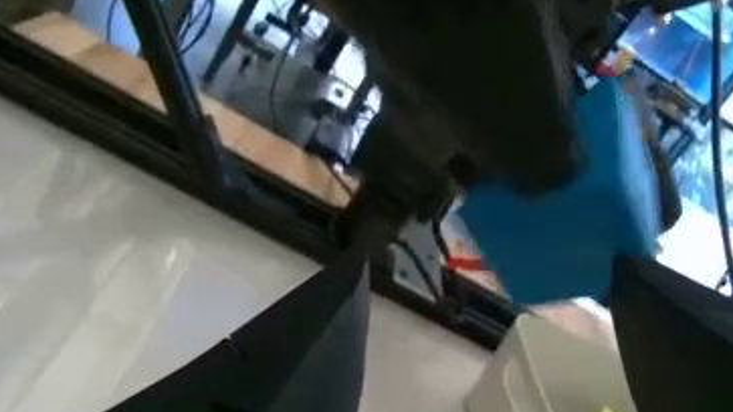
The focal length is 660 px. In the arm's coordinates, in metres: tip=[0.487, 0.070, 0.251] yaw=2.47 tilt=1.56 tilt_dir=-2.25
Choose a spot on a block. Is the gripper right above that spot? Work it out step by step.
Block: pixel (574, 198)
Spot straight below the gripper: (507, 287)
Offset right in the picture ≈ 0.000 m
Offset up in the picture ≈ 0.003 m
Picture right, in the arm's axes = (cos(yaw), sin(yaw)) = (cos(2.47), sin(2.47)) = (-0.783, 0.622)
Picture up, in the arm's axes = (-sin(yaw), cos(yaw)) = (-0.622, -0.783)
Move = offset right · picture right + offset up · picture up = 0.000 · (-0.783, 0.622) + 0.003 · (-0.622, -0.783) = (-0.002, -0.002) m
Goal = tip + move = (0.487, 0.070) + (-0.002, -0.002) = (0.485, 0.068) m
Length of the move = √((-0.002)² + (-0.002)²) = 0.003 m
Lined up (within 0.02 m)? 0.003 < 0.02, so yes
